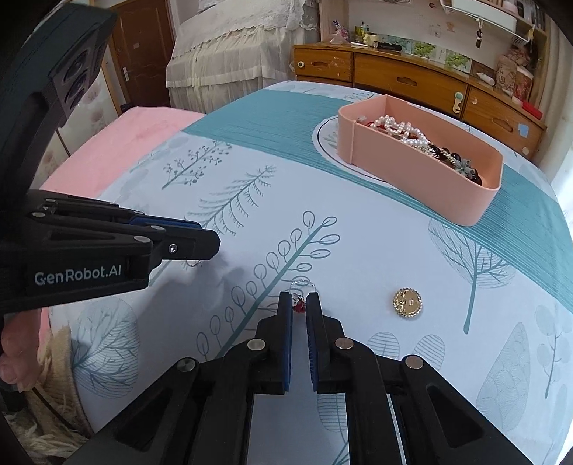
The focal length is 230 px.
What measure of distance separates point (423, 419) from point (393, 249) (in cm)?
13.0

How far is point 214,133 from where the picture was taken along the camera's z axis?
0.31 metres

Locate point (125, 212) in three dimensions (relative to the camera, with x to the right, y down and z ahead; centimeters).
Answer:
(-9.6, -1.3, 11.0)

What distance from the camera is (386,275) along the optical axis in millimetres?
140

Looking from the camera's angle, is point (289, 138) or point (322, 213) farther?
point (289, 138)

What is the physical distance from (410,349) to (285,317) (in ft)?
0.26

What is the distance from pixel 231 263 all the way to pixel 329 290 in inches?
2.84

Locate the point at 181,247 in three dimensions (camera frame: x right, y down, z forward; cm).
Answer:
(-5.8, 0.8, 11.5)

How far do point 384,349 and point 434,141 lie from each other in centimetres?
26.6

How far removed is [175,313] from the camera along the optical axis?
13.8 centimetres

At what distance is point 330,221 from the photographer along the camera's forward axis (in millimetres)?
175

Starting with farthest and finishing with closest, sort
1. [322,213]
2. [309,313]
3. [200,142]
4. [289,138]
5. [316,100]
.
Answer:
[316,100]
[200,142]
[289,138]
[322,213]
[309,313]

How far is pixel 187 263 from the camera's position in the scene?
0.537 ft

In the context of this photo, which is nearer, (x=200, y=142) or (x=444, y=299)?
(x=444, y=299)

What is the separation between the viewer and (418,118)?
23.5cm

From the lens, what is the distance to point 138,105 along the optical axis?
87.89 inches

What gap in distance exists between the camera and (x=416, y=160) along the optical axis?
160 millimetres

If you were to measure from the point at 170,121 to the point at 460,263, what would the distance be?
105.9cm

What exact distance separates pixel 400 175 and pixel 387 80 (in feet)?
2.81

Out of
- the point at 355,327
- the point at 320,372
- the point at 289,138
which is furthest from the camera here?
the point at 289,138

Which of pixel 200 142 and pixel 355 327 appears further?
pixel 200 142

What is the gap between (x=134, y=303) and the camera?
0.476 feet

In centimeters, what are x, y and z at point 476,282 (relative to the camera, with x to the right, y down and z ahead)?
(14.4, 3.6, 12.4)
